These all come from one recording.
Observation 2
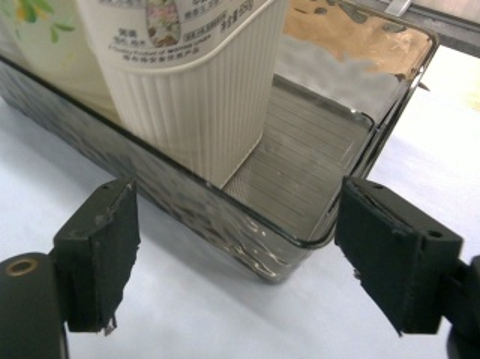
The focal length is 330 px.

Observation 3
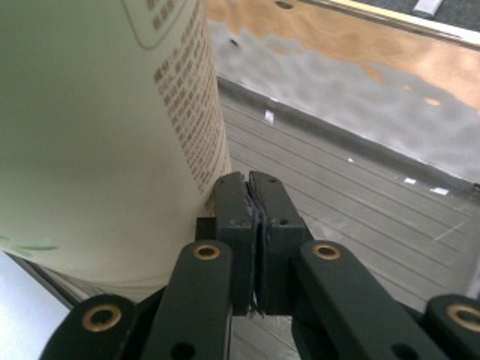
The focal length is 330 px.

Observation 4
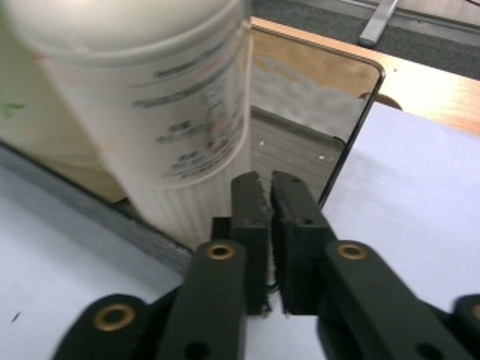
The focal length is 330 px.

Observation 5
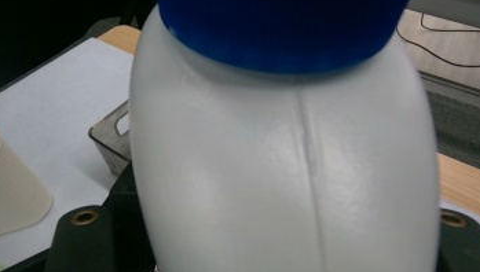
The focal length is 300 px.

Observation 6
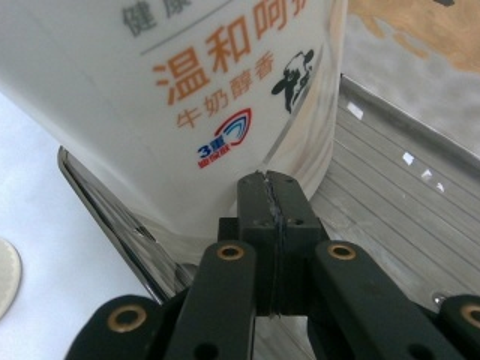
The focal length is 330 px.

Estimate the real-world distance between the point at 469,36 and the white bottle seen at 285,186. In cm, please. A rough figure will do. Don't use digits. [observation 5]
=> Two hundred twenty-five centimetres.
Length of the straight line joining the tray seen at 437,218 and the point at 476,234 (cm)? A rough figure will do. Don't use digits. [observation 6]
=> Two centimetres.
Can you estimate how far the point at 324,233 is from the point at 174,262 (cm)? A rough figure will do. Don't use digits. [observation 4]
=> Twelve centimetres.
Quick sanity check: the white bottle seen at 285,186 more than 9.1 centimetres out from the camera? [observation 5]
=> No.
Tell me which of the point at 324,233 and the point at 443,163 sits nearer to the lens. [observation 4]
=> The point at 324,233.
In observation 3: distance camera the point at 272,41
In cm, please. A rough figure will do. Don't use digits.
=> Eighteen centimetres.
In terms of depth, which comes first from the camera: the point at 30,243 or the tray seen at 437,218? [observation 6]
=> The tray seen at 437,218.
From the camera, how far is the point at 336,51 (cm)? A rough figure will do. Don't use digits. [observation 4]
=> Twenty-one centimetres.
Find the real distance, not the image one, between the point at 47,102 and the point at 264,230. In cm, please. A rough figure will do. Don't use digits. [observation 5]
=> Fifty-one centimetres.
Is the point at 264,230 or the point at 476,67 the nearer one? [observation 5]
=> The point at 264,230.
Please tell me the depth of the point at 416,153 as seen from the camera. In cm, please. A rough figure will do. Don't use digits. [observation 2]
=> Twenty-four centimetres.
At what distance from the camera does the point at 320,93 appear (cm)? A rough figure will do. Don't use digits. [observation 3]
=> Nineteen centimetres.
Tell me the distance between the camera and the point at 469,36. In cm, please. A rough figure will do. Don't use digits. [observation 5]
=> One hundred eighty centimetres.
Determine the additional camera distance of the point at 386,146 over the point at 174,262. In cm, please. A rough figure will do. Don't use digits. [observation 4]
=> Eight centimetres.
